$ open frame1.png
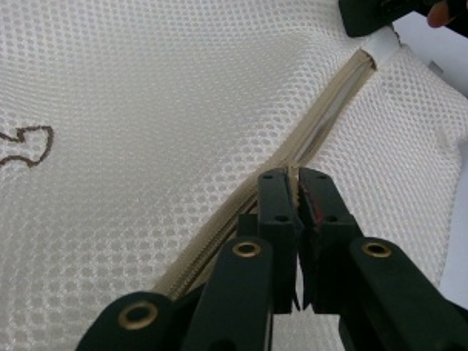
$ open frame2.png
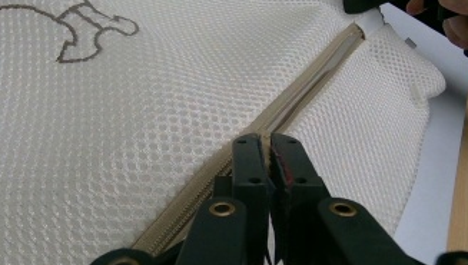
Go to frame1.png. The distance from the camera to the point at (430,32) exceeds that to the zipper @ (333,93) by 148 mm.
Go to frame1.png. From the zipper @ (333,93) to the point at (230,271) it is 144 mm.
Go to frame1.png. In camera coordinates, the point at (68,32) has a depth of 193 mm.
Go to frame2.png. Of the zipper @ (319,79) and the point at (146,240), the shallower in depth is the point at (146,240).
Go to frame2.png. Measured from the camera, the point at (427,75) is 240 mm away.
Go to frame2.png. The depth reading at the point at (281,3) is 241 mm.
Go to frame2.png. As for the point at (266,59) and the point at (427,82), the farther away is the point at (427,82).
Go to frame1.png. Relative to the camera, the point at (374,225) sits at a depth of 155 mm.
